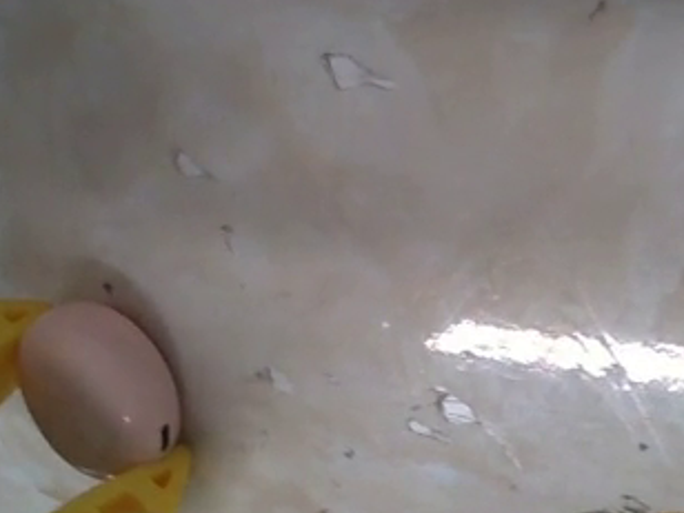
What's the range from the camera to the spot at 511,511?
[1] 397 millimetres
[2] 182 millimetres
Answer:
[2] 182 millimetres
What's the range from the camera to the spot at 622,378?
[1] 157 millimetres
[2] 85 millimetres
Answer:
[1] 157 millimetres
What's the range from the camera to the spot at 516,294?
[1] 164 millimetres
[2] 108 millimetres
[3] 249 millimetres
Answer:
[1] 164 millimetres
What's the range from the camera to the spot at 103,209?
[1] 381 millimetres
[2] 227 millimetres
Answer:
[2] 227 millimetres
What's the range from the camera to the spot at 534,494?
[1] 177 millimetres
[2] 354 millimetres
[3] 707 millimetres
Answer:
[1] 177 millimetres
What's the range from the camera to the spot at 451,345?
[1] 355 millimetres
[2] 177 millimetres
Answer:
[2] 177 millimetres
